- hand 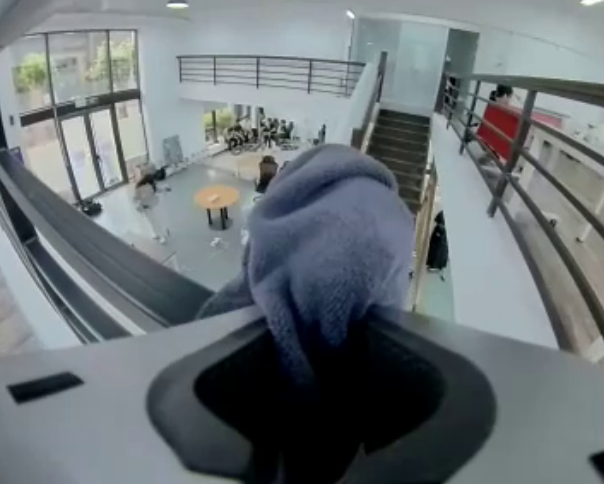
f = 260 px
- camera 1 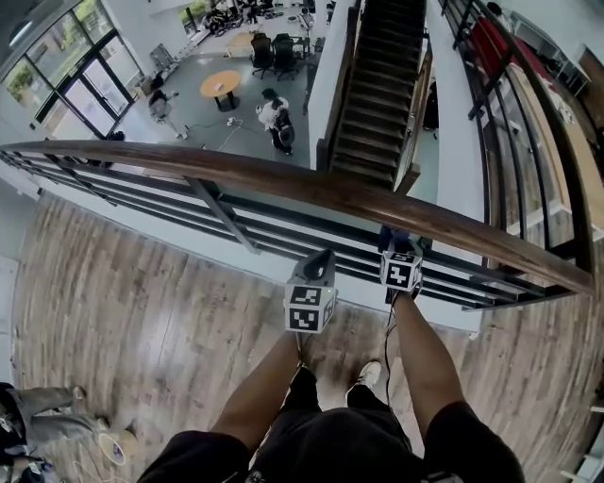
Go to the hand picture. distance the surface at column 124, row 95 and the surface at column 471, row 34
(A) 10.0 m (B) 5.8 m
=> (A)
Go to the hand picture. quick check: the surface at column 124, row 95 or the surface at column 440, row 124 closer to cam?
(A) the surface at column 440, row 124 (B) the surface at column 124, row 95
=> (A)
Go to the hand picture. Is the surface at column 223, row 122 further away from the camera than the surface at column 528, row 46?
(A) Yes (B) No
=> (A)
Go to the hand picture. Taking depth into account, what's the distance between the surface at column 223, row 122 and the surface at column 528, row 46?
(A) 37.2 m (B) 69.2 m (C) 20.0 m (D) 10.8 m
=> (D)
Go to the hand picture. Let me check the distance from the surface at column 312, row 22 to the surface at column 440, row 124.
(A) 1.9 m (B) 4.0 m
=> (B)
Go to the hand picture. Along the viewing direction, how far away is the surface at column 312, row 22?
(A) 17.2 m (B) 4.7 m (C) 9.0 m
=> (B)
